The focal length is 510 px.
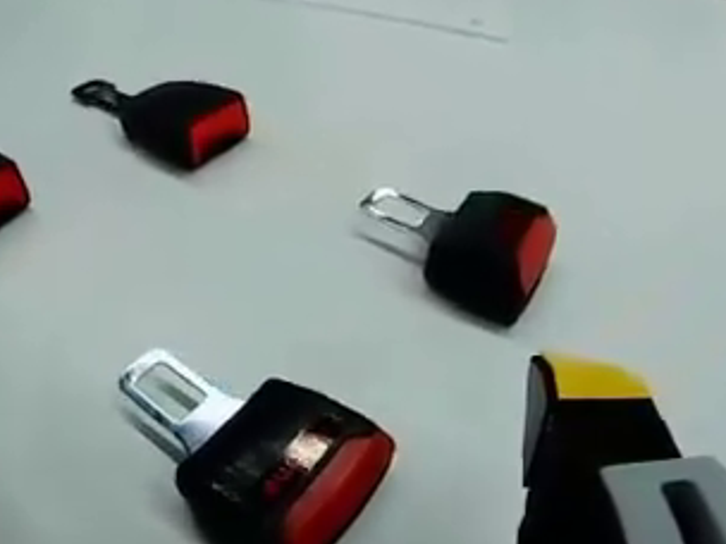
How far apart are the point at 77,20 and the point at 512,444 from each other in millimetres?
592

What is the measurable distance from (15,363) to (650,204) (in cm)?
32.8

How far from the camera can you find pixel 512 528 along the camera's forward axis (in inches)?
5.70

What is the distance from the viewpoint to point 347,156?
28.4 cm

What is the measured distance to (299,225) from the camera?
0.24 m

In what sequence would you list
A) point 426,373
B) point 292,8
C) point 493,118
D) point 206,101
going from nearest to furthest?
point 426,373 → point 206,101 → point 493,118 → point 292,8

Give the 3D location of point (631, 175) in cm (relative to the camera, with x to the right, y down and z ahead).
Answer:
(17.3, -4.7, 28.5)

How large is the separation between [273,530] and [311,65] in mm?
346

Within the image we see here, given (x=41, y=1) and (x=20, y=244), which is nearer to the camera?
(x=20, y=244)

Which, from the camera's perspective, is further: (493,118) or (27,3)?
(27,3)

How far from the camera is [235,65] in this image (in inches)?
14.50

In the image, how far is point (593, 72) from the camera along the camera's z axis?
0.40 m

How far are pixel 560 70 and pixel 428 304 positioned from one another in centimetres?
29.4

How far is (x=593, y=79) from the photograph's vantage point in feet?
1.26

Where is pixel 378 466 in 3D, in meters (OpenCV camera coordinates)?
(0.007, 0.056, 0.139)

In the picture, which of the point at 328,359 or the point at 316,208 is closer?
the point at 328,359

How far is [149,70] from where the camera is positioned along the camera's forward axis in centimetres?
35.8

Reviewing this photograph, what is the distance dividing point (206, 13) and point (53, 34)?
17.6 centimetres

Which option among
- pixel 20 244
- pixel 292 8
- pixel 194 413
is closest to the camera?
pixel 194 413

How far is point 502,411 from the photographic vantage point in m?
0.18

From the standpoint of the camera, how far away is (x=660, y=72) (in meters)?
0.41

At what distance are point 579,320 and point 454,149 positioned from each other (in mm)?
136

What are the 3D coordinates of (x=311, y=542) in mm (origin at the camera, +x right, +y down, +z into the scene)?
(-8, 73, 121)
